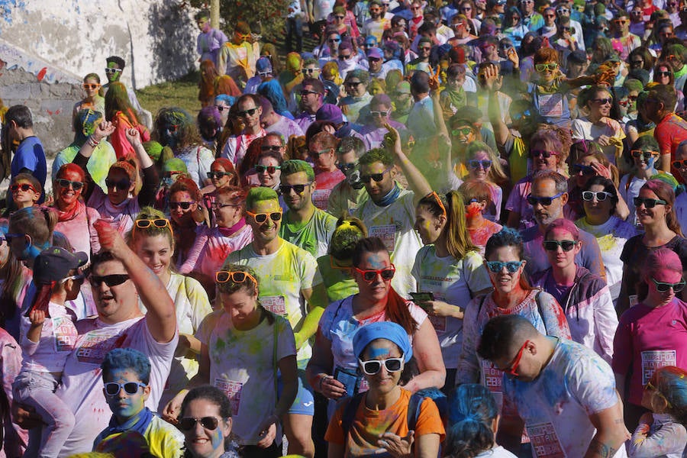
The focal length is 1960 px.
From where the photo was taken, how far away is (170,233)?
37.4 ft

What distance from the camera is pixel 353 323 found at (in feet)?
32.7

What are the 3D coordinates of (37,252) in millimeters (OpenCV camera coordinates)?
(-1841, 140, 11828)

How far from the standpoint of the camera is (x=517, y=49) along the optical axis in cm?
2828

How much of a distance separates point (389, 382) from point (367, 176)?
16.1 ft

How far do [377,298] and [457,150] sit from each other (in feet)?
23.1

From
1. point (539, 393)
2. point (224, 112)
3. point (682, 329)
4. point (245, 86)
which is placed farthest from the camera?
point (245, 86)

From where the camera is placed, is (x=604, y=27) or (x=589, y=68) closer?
(x=589, y=68)

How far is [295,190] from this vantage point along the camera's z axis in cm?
1324

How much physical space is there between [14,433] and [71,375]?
1376 millimetres

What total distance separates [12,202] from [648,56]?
1044 centimetres

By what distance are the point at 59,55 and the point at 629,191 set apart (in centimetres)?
1671

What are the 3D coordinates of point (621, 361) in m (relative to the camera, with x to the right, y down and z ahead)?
(1.43, 0.68, 10.12)

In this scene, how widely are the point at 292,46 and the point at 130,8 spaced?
6.80 meters

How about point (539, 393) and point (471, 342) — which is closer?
point (539, 393)

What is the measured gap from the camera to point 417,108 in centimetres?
2047

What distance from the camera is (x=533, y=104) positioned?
19578 millimetres

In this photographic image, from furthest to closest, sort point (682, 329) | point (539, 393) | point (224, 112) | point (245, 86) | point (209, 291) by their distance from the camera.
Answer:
point (245, 86), point (224, 112), point (209, 291), point (682, 329), point (539, 393)

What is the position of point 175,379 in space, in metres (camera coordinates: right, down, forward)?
(-0.92, 0.83, 10.80)

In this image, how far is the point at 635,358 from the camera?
10.1 metres

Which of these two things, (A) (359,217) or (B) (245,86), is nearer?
(A) (359,217)

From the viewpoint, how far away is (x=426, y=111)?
66.3ft

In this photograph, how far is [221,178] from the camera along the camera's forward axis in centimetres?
1541
